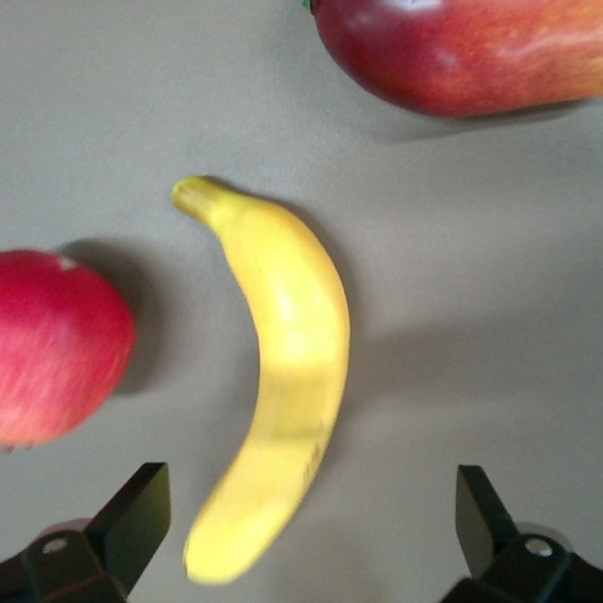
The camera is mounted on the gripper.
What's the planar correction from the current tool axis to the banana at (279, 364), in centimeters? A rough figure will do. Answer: 2 left, then 4 up
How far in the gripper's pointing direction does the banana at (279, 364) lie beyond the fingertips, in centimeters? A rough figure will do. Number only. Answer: 3
